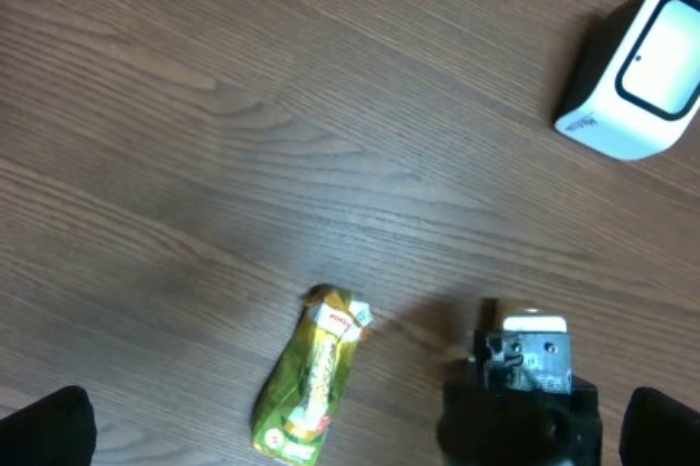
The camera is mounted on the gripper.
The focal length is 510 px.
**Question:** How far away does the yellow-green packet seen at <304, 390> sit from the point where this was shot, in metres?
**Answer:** Approximately 0.38 m

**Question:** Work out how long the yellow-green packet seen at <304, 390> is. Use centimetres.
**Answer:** Approximately 14 cm

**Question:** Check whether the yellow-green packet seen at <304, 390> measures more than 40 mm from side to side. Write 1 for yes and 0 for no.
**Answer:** 1

